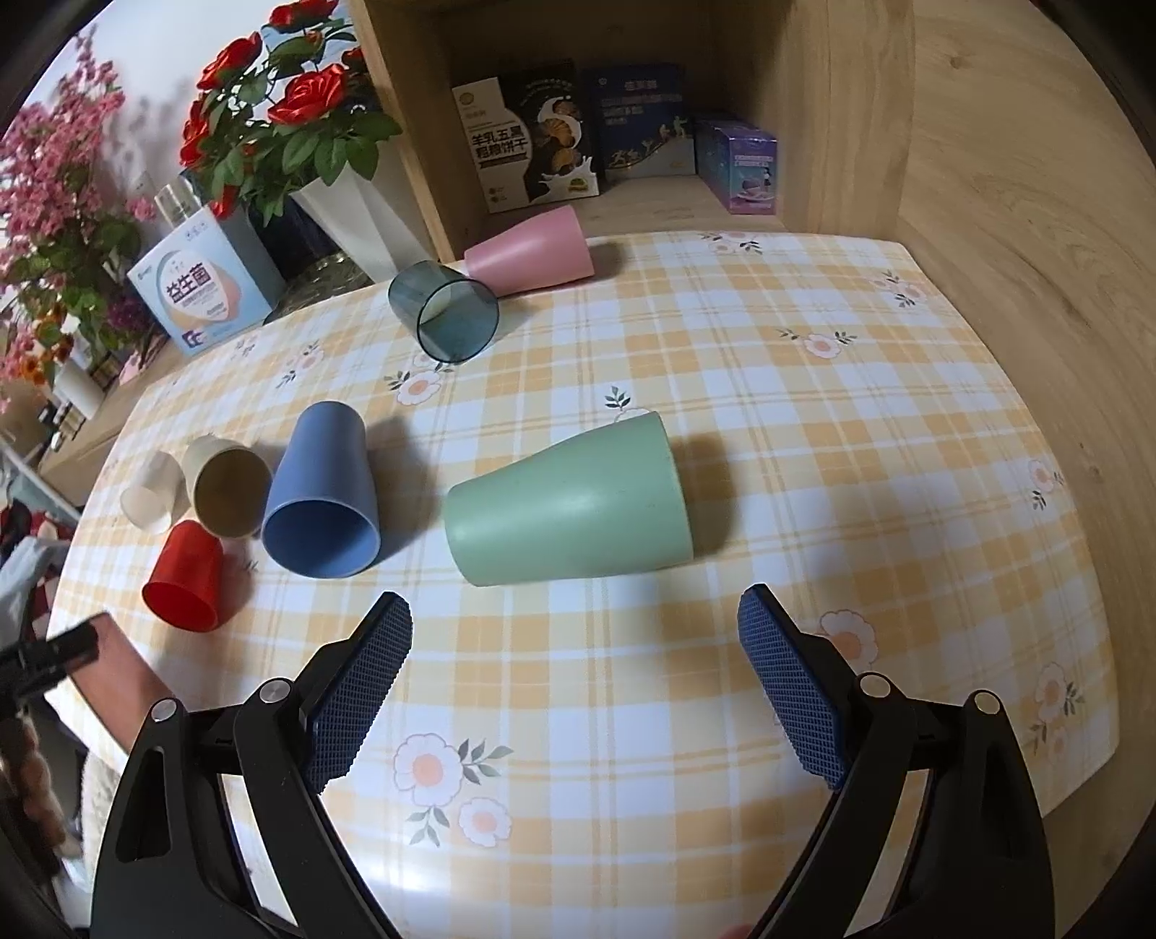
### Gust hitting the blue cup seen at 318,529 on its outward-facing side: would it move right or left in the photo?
right

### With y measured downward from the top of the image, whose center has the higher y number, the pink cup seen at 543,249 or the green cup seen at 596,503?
the green cup

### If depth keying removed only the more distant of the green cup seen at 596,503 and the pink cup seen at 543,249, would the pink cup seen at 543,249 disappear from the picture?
yes

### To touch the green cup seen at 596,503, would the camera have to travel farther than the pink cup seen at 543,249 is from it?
no

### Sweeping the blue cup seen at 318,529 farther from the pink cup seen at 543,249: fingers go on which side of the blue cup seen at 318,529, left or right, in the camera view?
right

